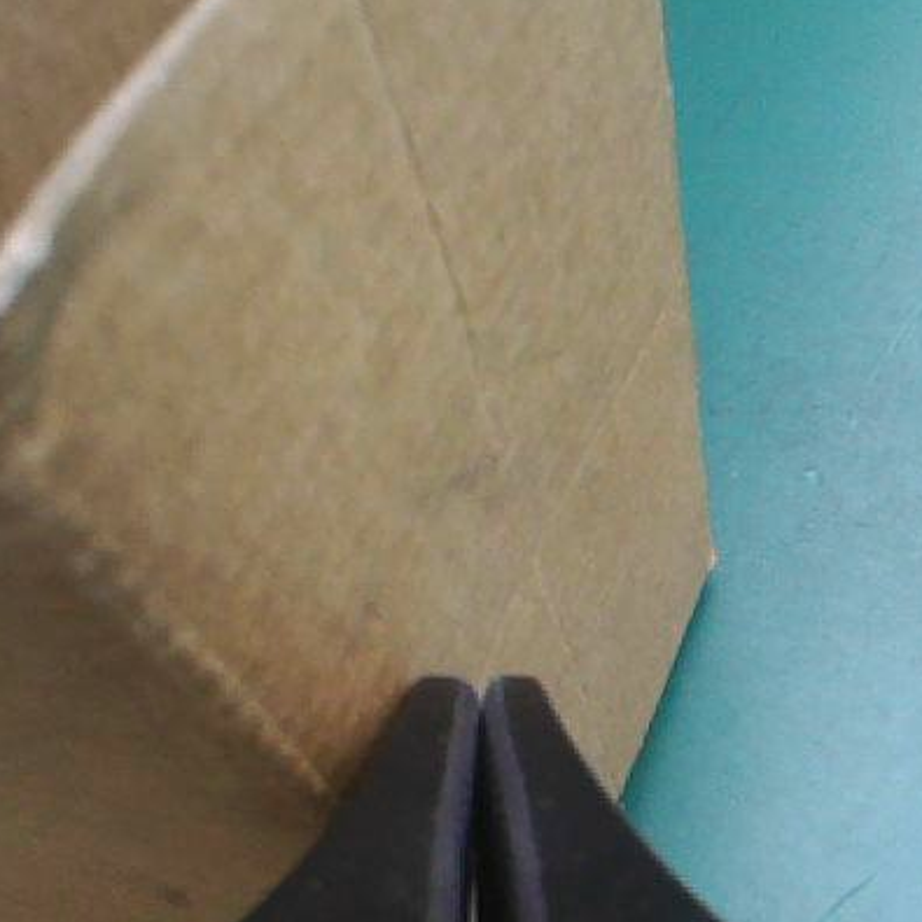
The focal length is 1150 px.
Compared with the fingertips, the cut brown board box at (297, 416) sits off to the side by 1.5 centimetres left.
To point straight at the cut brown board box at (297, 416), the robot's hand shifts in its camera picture up.
